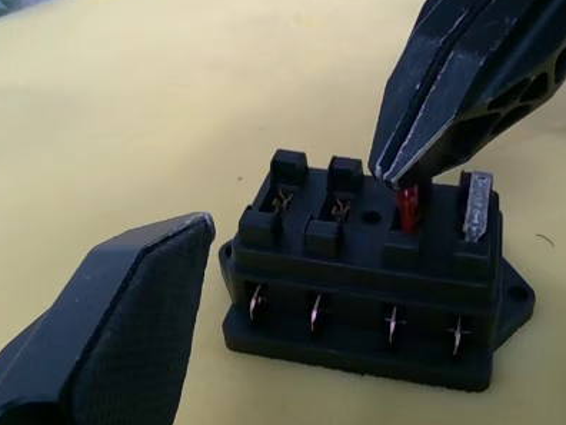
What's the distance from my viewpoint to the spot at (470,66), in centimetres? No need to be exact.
11 centimetres
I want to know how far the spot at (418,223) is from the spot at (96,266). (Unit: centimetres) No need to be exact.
8 centimetres
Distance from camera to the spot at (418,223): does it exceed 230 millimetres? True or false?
false
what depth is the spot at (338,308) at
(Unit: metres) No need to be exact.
0.14 metres
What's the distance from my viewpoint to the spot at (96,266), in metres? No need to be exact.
0.08 metres
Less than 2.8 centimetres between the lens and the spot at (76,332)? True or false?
false
